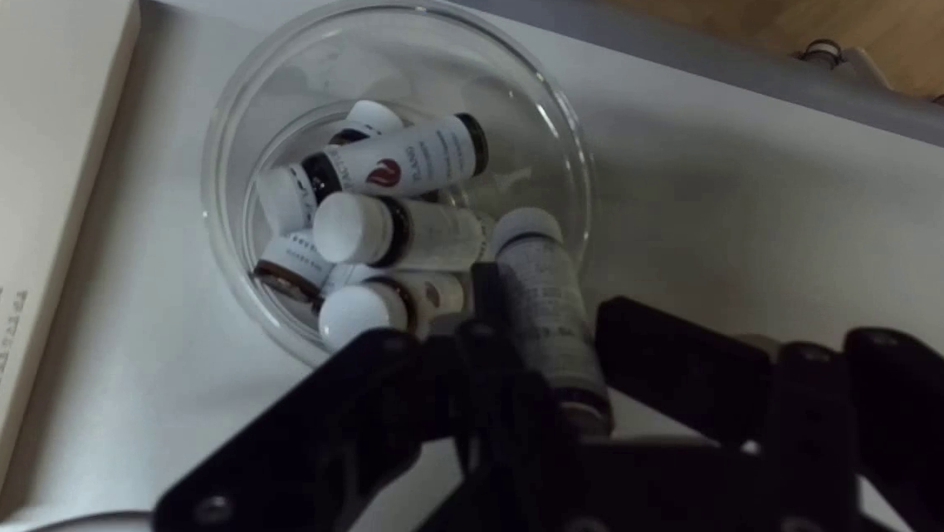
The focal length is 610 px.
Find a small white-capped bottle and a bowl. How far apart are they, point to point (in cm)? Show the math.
Small white-capped bottle: at (414, 162), depth ≈ 20.1 cm
Bowl: at (403, 52), depth ≈ 25.3 cm
Offset across the image ≈ 5.2 cm
Depth offset = 25.3 - 20.1 = 5.2 cm
Total distance = √(offset across the image² + depth offset²) = √(5.2² + 5.2²) = 7.4 cm
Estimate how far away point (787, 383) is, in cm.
10.7
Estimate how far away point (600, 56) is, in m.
0.293
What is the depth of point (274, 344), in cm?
22.7
